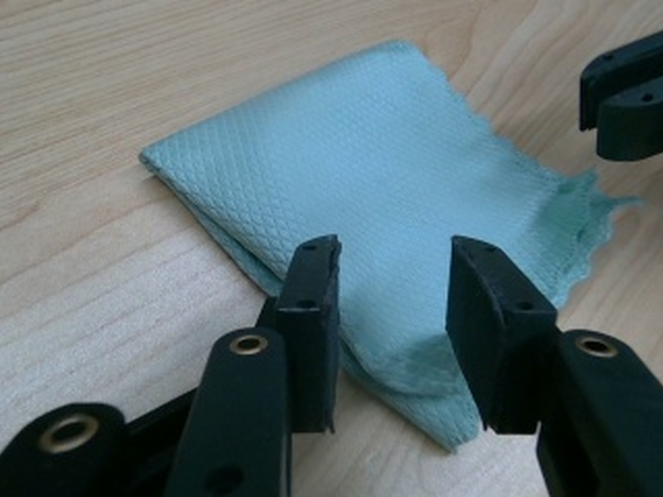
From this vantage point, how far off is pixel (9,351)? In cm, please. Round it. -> ~11 cm
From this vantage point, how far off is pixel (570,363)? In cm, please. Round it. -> ~6 cm
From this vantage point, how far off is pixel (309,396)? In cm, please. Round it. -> ~8 cm
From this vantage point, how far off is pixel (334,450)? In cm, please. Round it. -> ~11 cm
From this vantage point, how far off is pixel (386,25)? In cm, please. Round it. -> ~22 cm
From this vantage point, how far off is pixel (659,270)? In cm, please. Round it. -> ~18 cm
